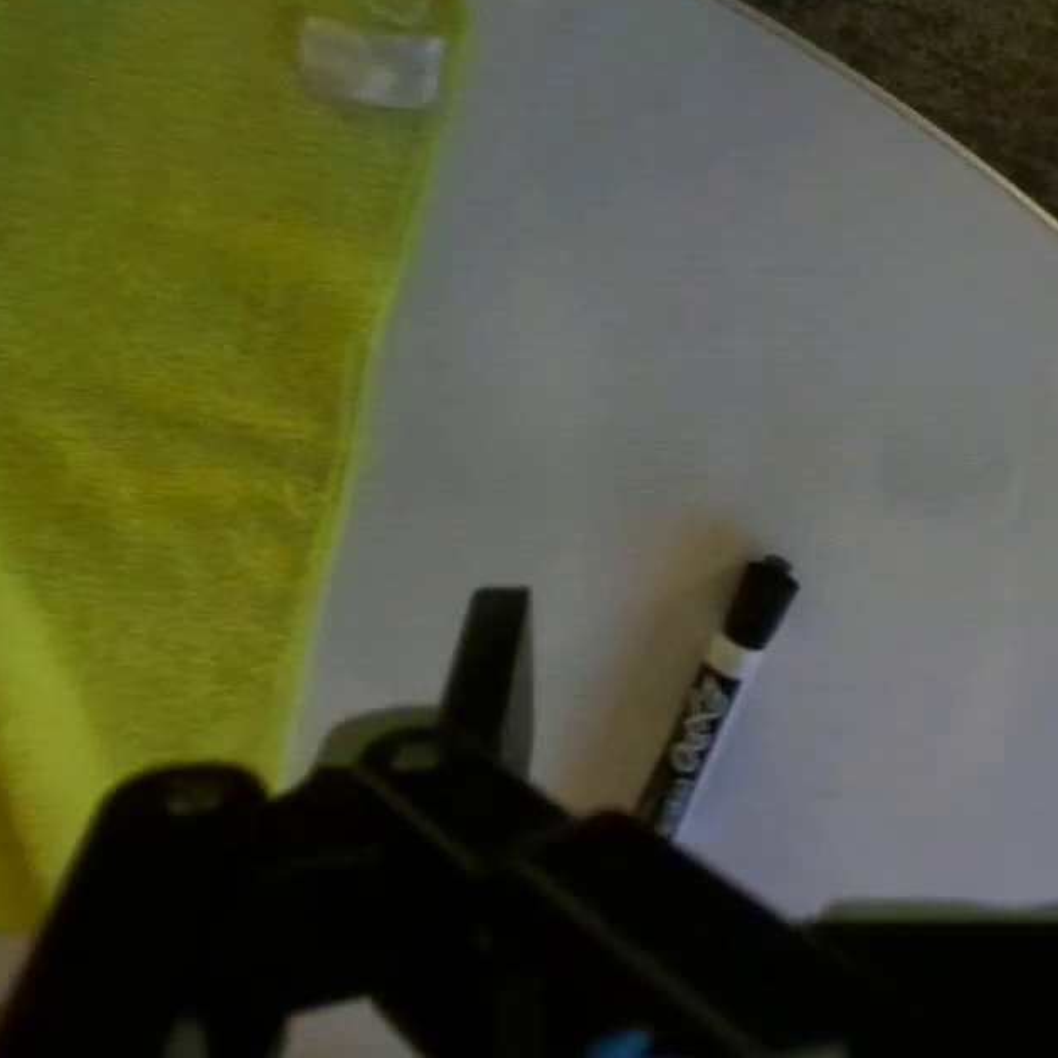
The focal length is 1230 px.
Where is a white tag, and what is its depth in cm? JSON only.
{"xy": [369, 68], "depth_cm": 34.1}
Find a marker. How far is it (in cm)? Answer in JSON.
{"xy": [766, 589], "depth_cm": 38.6}
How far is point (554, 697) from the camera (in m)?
0.404
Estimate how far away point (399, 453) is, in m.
0.376
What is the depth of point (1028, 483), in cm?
38.4
